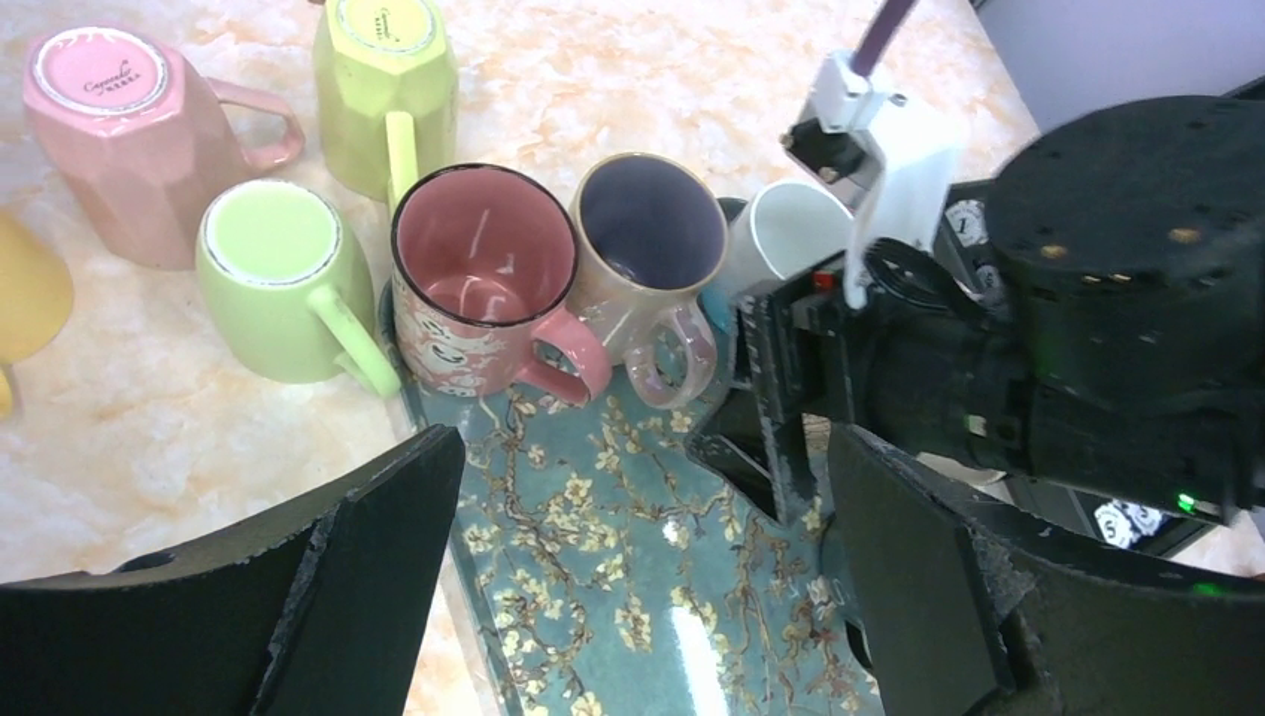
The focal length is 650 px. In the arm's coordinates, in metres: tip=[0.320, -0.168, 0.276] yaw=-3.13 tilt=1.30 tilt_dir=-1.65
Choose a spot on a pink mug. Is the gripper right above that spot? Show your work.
Pink mug: pixel (146, 152)
Spot straight below the gripper: (497, 560)
Gap right in the picture ≈ -0.187 m
Gap up in the picture ≈ 0.159 m
Picture right, in the arm's axes = (cos(yaw), sin(yaw)) = (cos(-3.13), sin(-3.13)) = (-1.000, -0.012)
Picture up, in the arm's axes = (-sin(yaw), cos(yaw)) = (0.012, -1.000)
Move = gap right × picture right + gap up × picture up = -0.187 × (-1.000, -0.012) + 0.159 × (0.012, -1.000) = (0.189, -0.157) m
Target = tip + move = (0.320, -0.168) + (0.189, -0.157) = (0.509, -0.325) m
Length of the move = √(0.189² + (-0.157)²) = 0.246 m
Lined up (within 0.02 m)? 0.246 ≥ 0.02, so no
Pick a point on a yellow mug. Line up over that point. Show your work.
Yellow mug: pixel (384, 60)
Spot straight below the gripper: (497, 560)
Gap right in the picture ≈ -0.096 m
Gap up in the picture ≈ 0.232 m
Picture right, in the arm's axes = (cos(yaw), sin(yaw)) = (cos(-3.13), sin(-3.13)) = (-1.000, -0.012)
Picture up, in the arm's axes = (-sin(yaw), cos(yaw)) = (0.012, -1.000)
Move = gap right × picture right + gap up × picture up = -0.096 × (-1.000, -0.012) + 0.232 × (0.012, -1.000) = (0.099, -0.231) m
Target = tip + move = (0.320, -0.168) + (0.099, -0.231) = (0.419, -0.399) m
Length of the move = √(0.099² + (-0.231)²) = 0.251 m
Lined up to begin with (within 0.02 m)? 0.251 ≥ 0.02, so no
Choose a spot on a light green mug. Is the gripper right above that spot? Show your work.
Light green mug: pixel (282, 267)
Spot straight below the gripper: (497, 560)
Gap right in the picture ≈ -0.120 m
Gap up in the picture ≈ 0.109 m
Picture right, in the arm's axes = (cos(yaw), sin(yaw)) = (cos(-3.13), sin(-3.13)) = (-1.000, -0.012)
Picture up, in the arm's axes = (-sin(yaw), cos(yaw)) = (0.012, -1.000)
Move = gap right × picture right + gap up × picture up = -0.120 × (-1.000, -0.012) + 0.109 × (0.012, -1.000) = (0.121, -0.108) m
Target = tip + move = (0.320, -0.168) + (0.121, -0.108) = (0.441, -0.276) m
Length of the move = √(0.121² + (-0.108)²) = 0.162 m
Lined up (within 0.02 m)? 0.162 ≥ 0.02, so no
